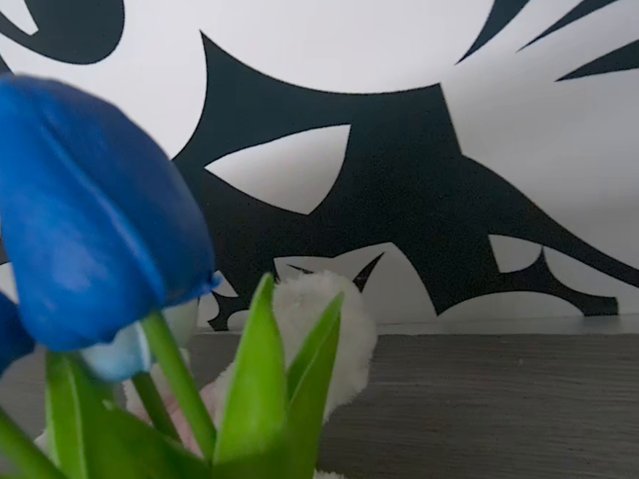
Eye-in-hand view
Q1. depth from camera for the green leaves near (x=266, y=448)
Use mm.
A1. Somewhere near 99 mm.

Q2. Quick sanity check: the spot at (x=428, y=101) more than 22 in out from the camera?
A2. no

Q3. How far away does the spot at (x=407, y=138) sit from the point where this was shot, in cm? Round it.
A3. Its depth is about 29 cm.

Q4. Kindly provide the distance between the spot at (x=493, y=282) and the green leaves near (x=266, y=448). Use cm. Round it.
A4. Somewhere around 29 cm.

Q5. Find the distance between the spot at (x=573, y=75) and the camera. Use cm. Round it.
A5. I'd estimate 24 cm.

